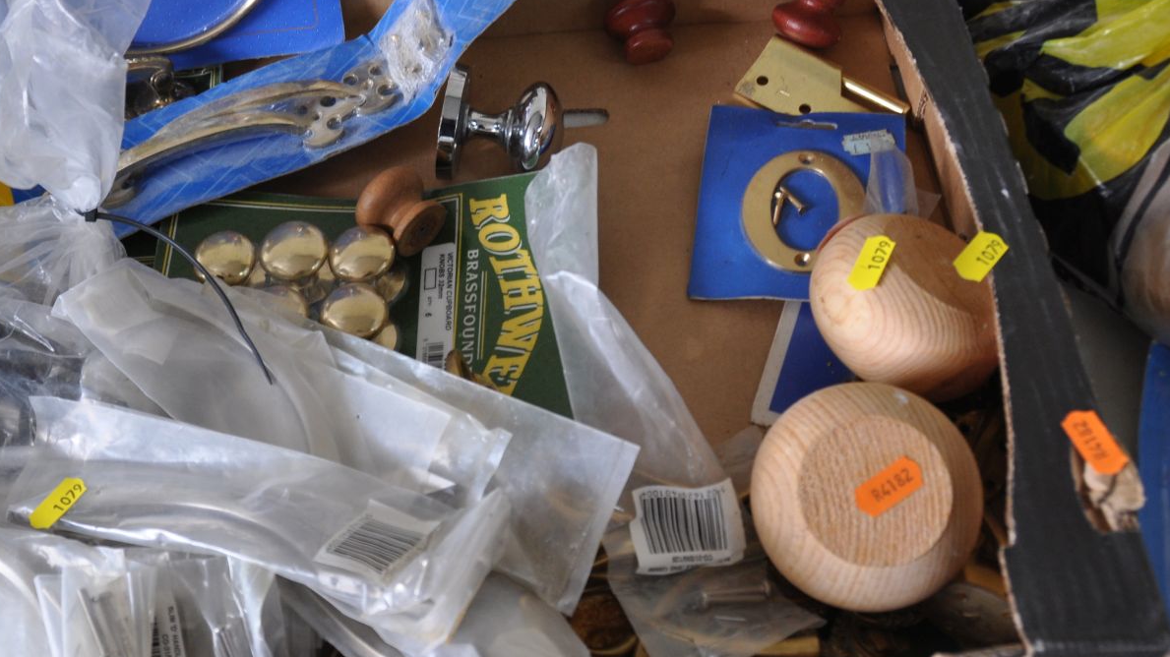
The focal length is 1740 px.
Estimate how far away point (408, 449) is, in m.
0.621
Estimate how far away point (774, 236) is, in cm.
69.2
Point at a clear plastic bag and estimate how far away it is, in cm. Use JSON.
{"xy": [670, 464], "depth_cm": 63.7}
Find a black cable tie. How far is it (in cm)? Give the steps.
Position in the image: (197, 270)
Edge pixels: (85, 210), (274, 376)
Size in pixels = sqrt((274 - 85)^2 + (376 - 210)^2) = 252 px
Actual size ≈ 9.7 cm
Depth = focal length * actual size / size in pixels = 1740 * 9.7 / 252 = 67.0 cm
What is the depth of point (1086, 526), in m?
0.551
